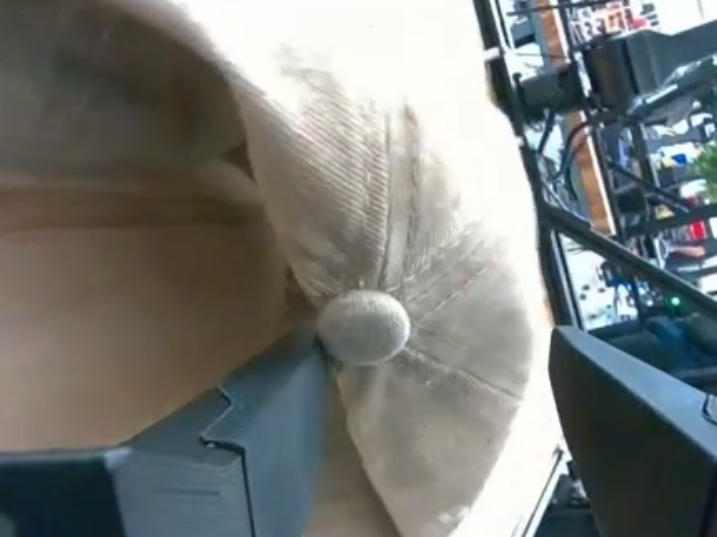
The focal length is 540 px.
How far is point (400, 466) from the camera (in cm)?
11.9
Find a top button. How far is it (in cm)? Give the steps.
Position in the image: (368, 325)
Opposite edges: (350, 293), (378, 363)
Apparent span = √((378 - 350)² + (363 - 293)²) = 75 px
Real span ≈ 1.4 cm
Depth = focal length · real span / apparent span = 540 · 1.4 / 75 = 10.1 cm
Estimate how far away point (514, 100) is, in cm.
63.5
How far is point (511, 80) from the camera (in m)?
0.635
